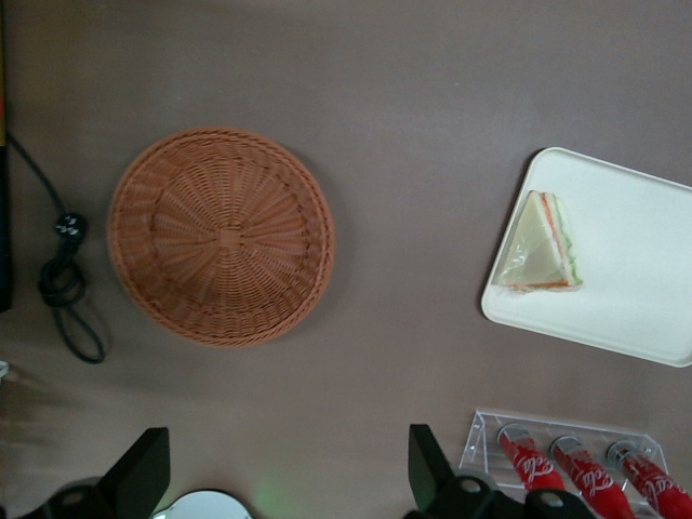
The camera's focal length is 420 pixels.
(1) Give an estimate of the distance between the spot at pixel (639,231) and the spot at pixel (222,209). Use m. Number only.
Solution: 0.614
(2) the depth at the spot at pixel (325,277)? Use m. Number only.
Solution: 0.561
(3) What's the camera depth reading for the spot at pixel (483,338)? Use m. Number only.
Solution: 0.660
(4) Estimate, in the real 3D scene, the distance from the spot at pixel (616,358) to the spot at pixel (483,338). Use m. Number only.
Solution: 0.226
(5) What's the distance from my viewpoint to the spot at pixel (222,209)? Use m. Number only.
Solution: 0.580
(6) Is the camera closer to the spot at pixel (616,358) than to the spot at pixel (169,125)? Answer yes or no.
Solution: No.
